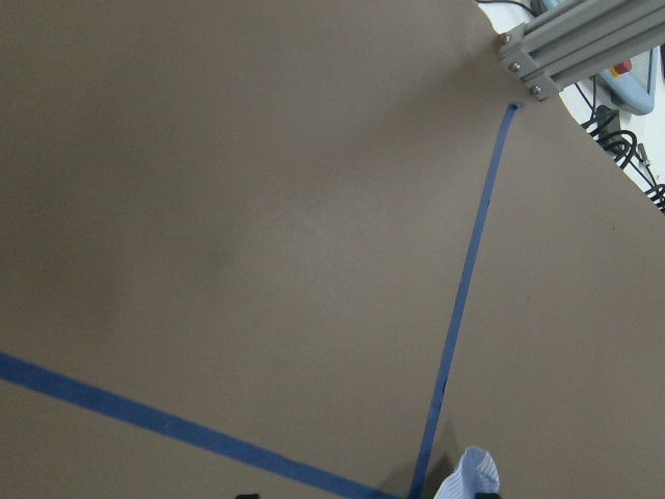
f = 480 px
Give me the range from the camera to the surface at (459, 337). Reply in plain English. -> The distance between the lens and the surface at (459, 337) is 13.6 inches.
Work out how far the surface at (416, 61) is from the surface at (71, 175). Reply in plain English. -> The surface at (416, 61) and the surface at (71, 175) sit about 10.3 inches from each other.
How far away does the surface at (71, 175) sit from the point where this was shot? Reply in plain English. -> Measured from the camera, the surface at (71, 175) is 8.9 inches away.
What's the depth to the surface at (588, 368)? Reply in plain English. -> In camera coordinates, the surface at (588, 368) has a depth of 17.1 inches.
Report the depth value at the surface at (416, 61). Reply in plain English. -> Seen from the camera, the surface at (416, 61) lies at a depth of 14.7 inches.
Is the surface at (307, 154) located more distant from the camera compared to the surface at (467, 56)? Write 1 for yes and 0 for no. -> 0
